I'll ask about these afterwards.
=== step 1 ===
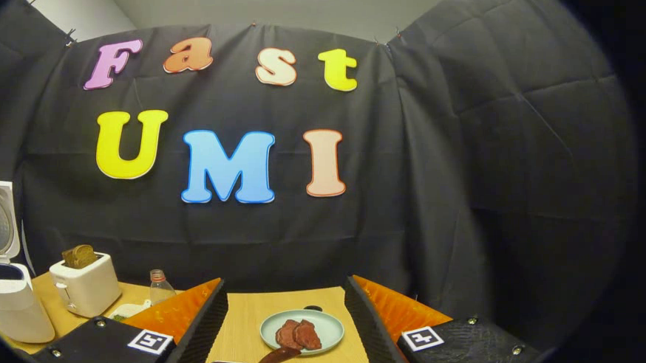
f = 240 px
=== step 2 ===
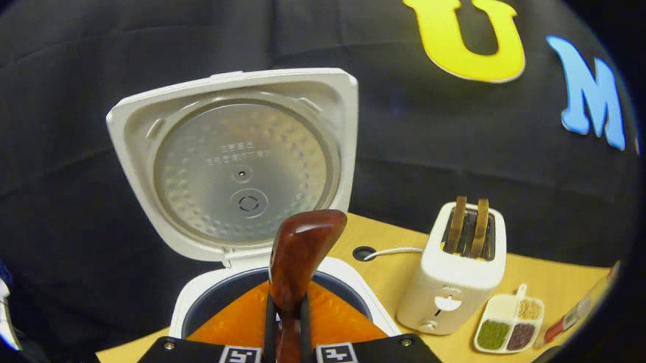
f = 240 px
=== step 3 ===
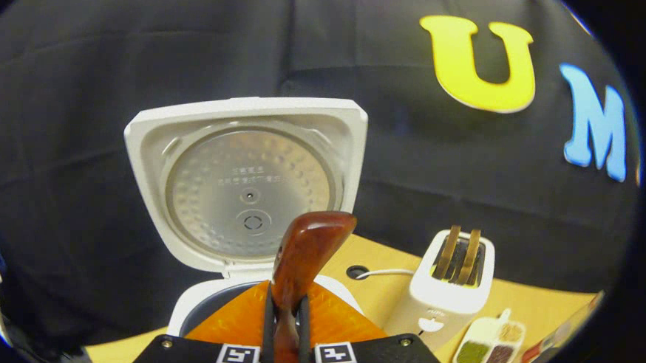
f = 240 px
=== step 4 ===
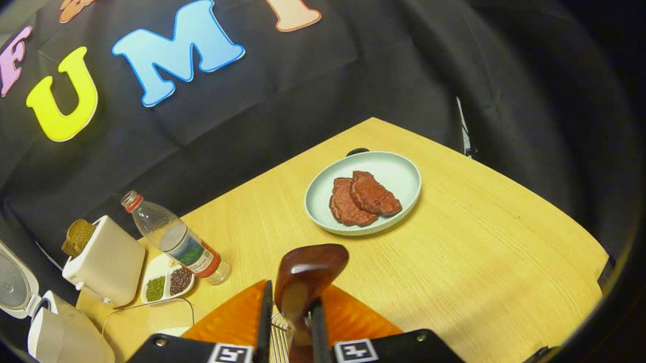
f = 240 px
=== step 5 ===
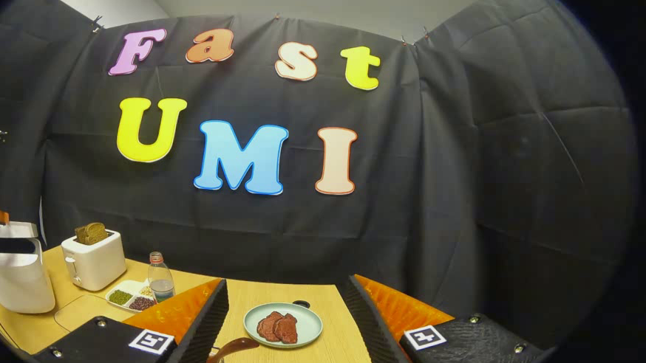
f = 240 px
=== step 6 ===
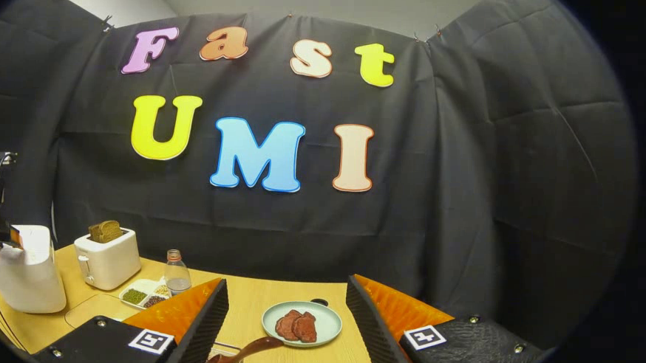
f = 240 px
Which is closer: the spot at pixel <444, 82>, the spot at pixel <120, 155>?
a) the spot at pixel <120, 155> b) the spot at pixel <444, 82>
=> a)
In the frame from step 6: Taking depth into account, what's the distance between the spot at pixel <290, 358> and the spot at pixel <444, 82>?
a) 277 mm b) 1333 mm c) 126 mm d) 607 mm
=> b)
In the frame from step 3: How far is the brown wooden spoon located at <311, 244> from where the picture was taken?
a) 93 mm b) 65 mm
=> a)
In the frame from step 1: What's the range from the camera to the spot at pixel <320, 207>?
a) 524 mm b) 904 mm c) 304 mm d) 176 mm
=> b)
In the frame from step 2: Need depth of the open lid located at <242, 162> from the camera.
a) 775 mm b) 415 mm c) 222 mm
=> c)
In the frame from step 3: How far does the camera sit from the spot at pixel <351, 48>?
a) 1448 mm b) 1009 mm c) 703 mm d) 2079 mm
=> c)
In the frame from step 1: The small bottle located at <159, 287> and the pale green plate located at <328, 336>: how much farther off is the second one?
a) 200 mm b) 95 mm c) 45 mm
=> b)
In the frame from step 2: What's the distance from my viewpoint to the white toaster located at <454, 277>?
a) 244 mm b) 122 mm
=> a)
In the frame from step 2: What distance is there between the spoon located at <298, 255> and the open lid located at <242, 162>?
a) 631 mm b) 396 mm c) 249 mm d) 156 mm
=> d)
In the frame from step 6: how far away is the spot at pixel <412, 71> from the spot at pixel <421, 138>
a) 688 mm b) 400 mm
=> b)
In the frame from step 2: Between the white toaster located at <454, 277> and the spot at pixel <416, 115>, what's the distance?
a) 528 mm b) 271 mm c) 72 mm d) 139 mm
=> a)
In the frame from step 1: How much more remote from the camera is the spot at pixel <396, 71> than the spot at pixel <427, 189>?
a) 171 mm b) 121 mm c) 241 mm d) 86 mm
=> c)
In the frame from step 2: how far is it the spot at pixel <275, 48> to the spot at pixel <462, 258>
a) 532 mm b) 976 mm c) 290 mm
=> b)
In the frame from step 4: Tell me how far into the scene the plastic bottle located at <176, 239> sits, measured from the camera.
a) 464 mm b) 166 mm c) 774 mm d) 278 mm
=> d)
